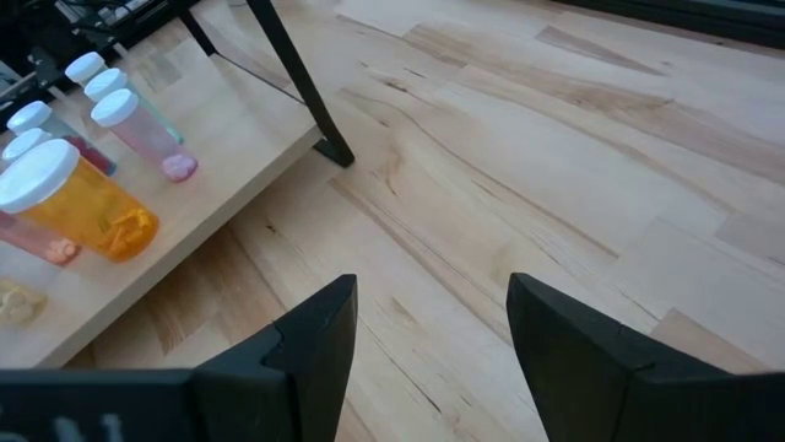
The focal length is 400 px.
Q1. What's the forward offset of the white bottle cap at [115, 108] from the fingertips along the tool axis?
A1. 0.15 meters.

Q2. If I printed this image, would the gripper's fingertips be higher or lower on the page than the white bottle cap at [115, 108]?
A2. In the image, the gripper's fingertips appear lower than the white bottle cap at [115, 108].

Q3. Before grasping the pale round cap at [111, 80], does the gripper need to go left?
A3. yes

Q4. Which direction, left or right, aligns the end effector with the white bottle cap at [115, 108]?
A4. Should be left.

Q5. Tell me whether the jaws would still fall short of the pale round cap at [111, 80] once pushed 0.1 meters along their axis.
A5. yes

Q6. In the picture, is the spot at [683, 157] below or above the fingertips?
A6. The spot at [683, 157] appears above the fingertips in the picture.

